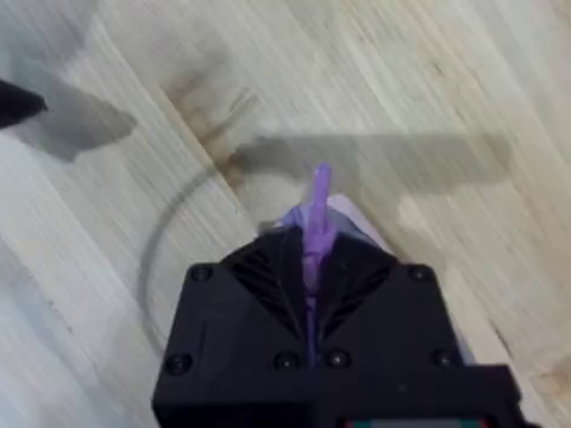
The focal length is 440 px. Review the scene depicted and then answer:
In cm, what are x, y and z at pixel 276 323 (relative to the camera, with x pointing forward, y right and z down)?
(14.2, -0.3, 3.6)

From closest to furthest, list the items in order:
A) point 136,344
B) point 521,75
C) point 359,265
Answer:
1. point 359,265
2. point 521,75
3. point 136,344

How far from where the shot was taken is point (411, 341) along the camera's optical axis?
134 millimetres

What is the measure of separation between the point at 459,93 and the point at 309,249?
5.93 inches

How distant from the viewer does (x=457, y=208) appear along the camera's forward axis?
0.268m

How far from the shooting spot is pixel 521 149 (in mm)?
261

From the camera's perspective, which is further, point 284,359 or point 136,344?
point 136,344

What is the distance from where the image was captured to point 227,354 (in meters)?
0.132

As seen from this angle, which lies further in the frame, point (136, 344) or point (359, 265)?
point (136, 344)

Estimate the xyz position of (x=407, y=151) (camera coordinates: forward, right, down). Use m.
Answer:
(0.265, 0.075, -0.039)

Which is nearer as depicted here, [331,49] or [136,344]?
[331,49]

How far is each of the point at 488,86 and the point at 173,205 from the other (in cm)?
20.8

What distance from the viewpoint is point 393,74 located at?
10.26 inches

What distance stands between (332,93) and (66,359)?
242 mm

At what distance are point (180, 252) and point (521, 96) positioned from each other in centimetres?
23.2

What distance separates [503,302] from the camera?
27.3 cm

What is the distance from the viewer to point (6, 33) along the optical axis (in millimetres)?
270

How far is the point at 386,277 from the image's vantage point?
6.42 inches

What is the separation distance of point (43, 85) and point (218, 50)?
0.109 metres

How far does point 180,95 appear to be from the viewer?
26.9cm

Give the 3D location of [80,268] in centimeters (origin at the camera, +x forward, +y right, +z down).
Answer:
(28.4, -13.0, 3.4)

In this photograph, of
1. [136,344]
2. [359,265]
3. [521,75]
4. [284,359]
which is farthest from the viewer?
[136,344]

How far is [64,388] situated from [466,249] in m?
0.276
